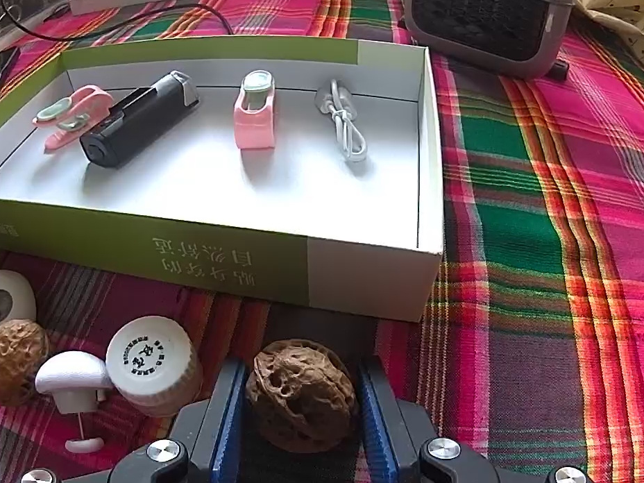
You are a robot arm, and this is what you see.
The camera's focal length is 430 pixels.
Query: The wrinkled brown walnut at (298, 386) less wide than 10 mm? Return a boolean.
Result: False
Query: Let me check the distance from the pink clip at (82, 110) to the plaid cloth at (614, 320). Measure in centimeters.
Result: ~27.9 cm
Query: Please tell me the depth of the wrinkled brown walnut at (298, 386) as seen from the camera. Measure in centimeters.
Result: ~10.3 cm
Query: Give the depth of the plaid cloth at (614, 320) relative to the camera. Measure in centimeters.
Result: ~13.3 cm
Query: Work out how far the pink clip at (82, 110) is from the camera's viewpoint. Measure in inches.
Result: ~8.2 in
